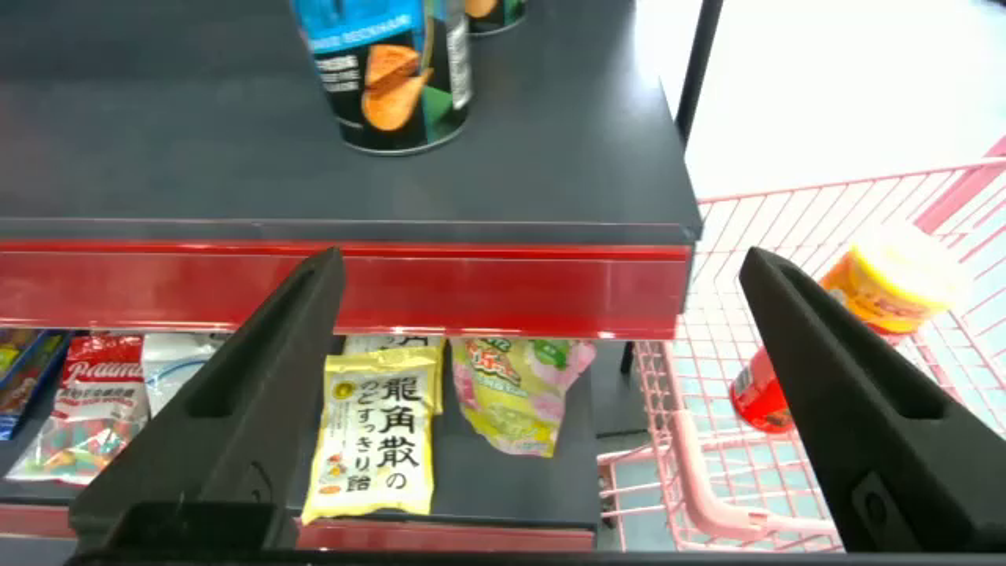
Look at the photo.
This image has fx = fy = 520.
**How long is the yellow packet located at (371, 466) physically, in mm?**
175 millimetres

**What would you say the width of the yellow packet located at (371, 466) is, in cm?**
12.0 centimetres

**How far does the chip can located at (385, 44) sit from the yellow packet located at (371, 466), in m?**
0.440 metres

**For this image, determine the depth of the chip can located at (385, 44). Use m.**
0.184 metres

